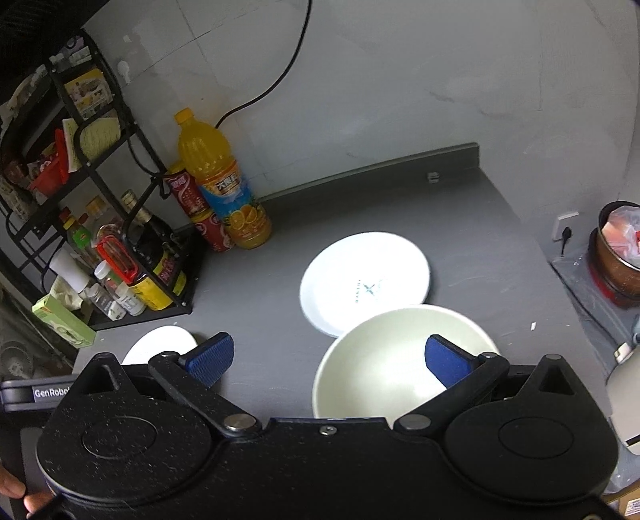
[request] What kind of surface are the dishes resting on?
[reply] They are resting on a smooth grey countertop.
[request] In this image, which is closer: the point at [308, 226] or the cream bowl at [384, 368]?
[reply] the cream bowl at [384, 368]
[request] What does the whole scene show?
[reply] A robot gripper with blue pads is held over a grey counter with white dishes on it. To the left is a black rack filled with bottles, jars and packets, with a large bottle of orange drink and some red cans beside it. A pale tiled wall stands behind the counter.
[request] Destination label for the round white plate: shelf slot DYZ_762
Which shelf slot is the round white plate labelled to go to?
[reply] The round white plate is labelled to go to shelf slot DYZ_762.
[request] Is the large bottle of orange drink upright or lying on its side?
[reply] Upright
